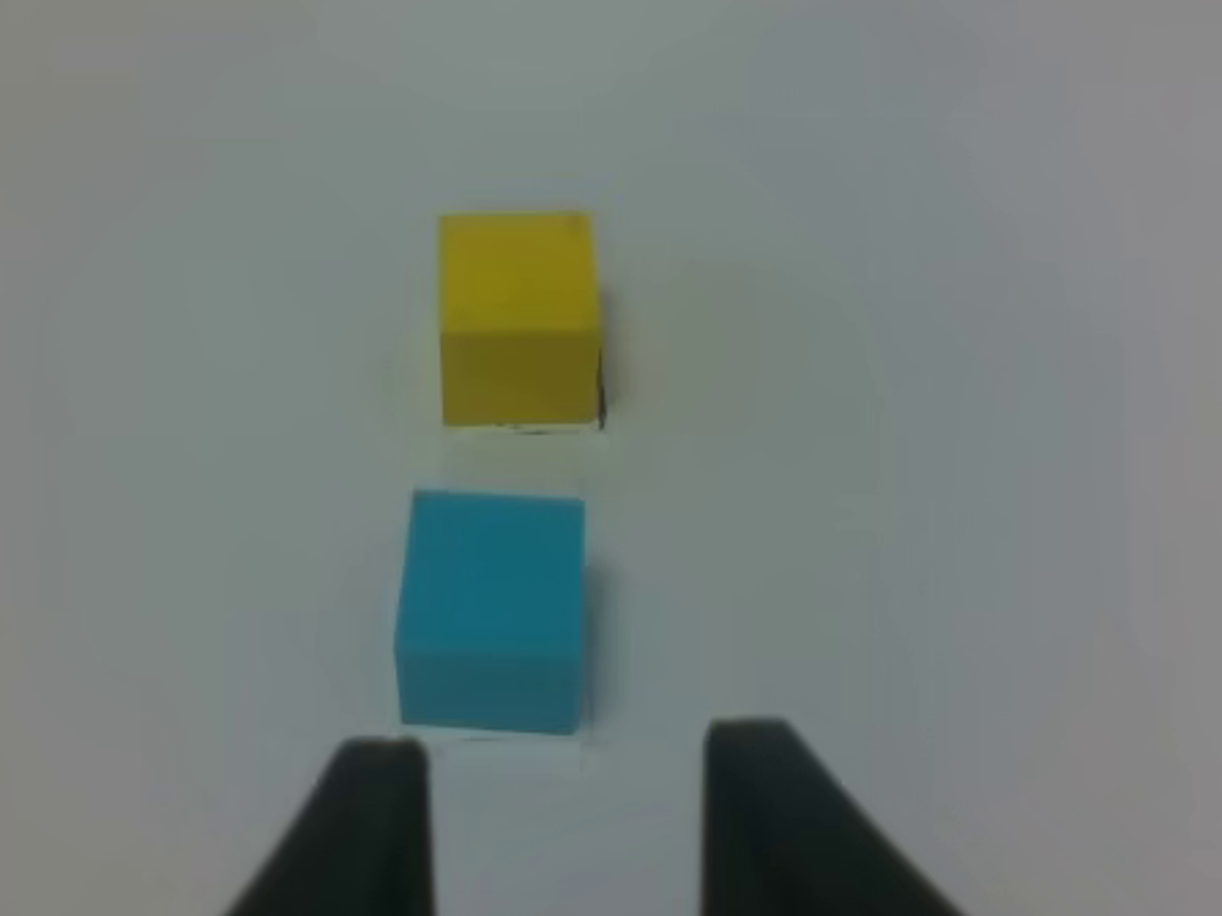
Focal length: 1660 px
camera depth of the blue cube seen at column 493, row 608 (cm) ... 37
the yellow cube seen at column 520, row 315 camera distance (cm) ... 42
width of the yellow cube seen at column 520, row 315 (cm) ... 4
